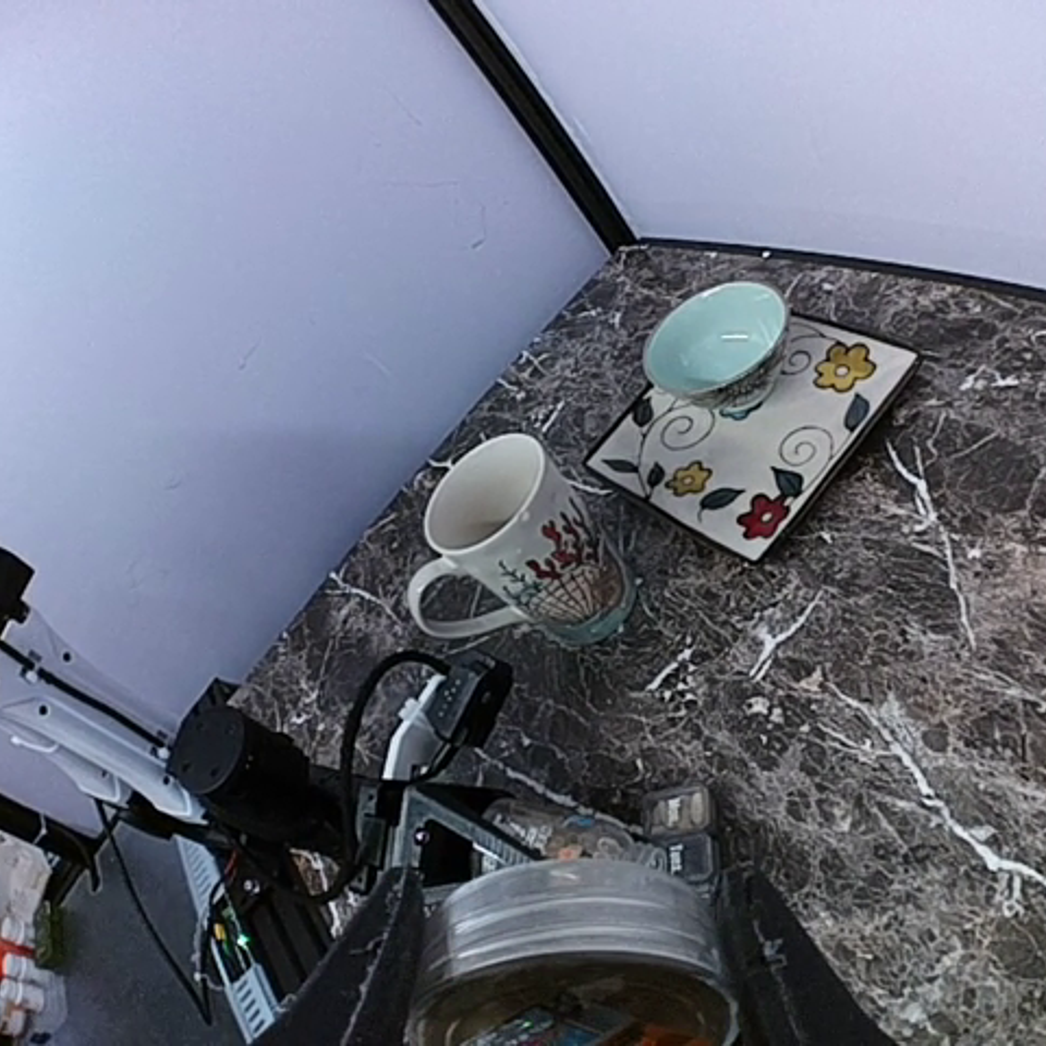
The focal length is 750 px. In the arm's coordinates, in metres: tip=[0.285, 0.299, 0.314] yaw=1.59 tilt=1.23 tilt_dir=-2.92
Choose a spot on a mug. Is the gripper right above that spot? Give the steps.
Mug: pixel (511, 528)
Where the gripper would land: (572, 903)
Error right in the image ~ -0.140 m
Error up in the image ~ 0.262 m
Image right, in the arm's axes = (cos(yaw), sin(yaw)) = (cos(1.59), sin(1.59)) = (-0.019, 1.000)
Image up, in the arm's axes = (-sin(yaw), cos(yaw)) = (-1.000, -0.019)
Move = error right * image right + error up * image up = -0.140 * (-0.019, 1.000) + 0.262 * (-1.000, -0.019) = (-0.259, -0.145) m
Target = tip + move = (0.285, 0.299) + (-0.259, -0.145) = (0.026, 0.154) m
Length of the move = sqrt((-0.259)**2 + (-0.145)**2) = 0.297 m
Lined up (within 0.02 m)? 0.297 >= 0.02, so no
